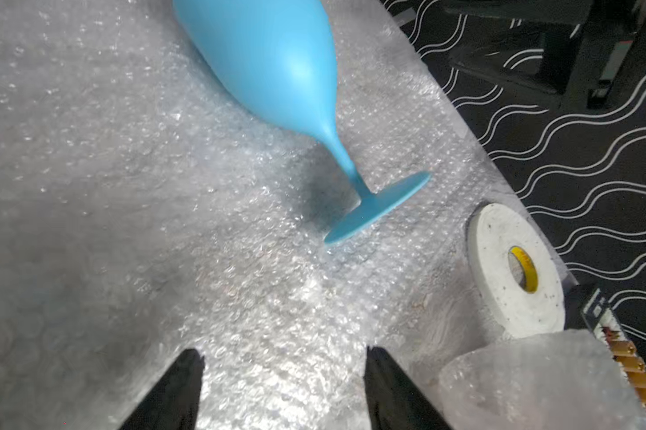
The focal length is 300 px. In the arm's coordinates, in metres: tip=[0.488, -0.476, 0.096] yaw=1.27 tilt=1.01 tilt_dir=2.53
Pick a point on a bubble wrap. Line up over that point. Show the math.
Bubble wrap: at (258, 317)
Where the gripper would land: (227, 369)
Error right in the image: about 0.015 m
Error up in the image: about 0.025 m
Image right, in the arm's axes = (cos(yaw), sin(yaw)) = (cos(1.27), sin(1.27)) = (0.296, 0.955)
Image up, in the arm's axes = (-sin(yaw), cos(yaw)) = (-0.955, 0.296)
Move = error right * image right + error up * image up = 0.015 * (0.296, 0.955) + 0.025 * (-0.955, 0.296) = (-0.019, 0.022) m
New position = tip + move = (0.488, -0.476) + (-0.019, 0.022) = (0.469, -0.454) m
Length of the move = sqrt((-0.019)^2 + 0.022^2) = 0.029 m
Lined up before the move (within 0.02 m)? 0.029 >= 0.02, so no
